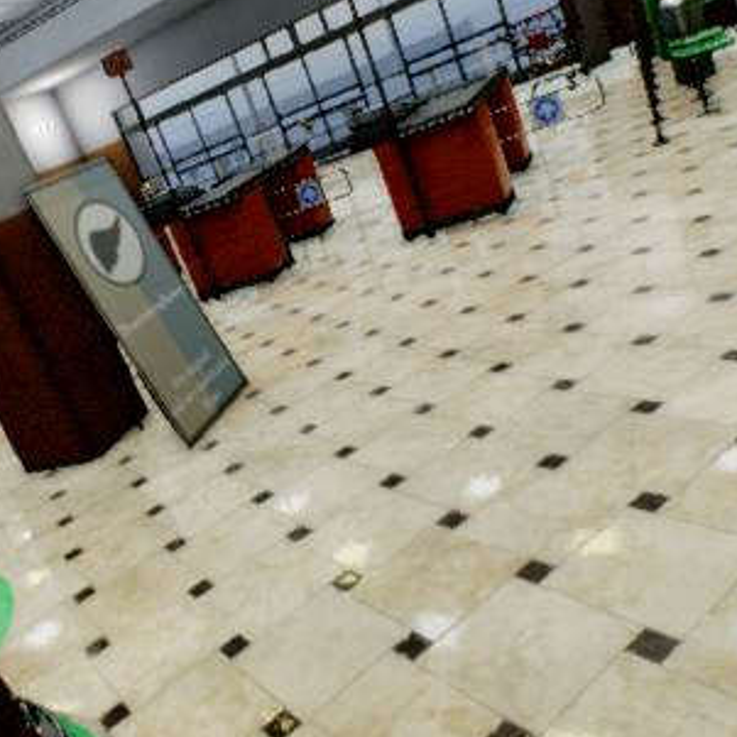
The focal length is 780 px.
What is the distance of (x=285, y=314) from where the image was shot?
6336mm

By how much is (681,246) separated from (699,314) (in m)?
1.00

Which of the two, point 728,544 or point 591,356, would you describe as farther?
point 591,356

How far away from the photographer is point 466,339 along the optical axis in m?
4.49

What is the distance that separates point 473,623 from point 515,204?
5.13 m

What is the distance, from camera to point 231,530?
334cm

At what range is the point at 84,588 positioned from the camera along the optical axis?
3268 mm

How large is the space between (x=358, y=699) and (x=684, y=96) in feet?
26.2

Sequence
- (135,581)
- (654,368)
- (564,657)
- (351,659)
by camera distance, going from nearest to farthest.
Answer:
(564,657) → (351,659) → (135,581) → (654,368)

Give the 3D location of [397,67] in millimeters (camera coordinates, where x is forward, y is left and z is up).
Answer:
(47839, -1326, 18103)

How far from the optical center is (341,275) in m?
6.88

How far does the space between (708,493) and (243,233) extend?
5.54 metres

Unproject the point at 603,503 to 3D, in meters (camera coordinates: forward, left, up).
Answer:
(2.75, -0.72, -0.43)

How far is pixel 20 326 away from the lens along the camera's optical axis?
14.3 feet

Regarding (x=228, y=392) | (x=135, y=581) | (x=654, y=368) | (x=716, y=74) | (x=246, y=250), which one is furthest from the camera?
(x=716, y=74)

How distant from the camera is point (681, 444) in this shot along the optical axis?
292cm

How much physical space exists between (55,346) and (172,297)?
2.56 feet

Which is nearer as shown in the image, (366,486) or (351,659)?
(351,659)

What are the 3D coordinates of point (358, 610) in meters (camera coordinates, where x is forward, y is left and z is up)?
(2.59, 0.06, -0.78)

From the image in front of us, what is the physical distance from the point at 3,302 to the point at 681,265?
147 inches

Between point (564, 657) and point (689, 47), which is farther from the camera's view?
point (689, 47)

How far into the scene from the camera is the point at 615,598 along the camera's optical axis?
2.33m

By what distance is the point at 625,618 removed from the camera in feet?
7.39
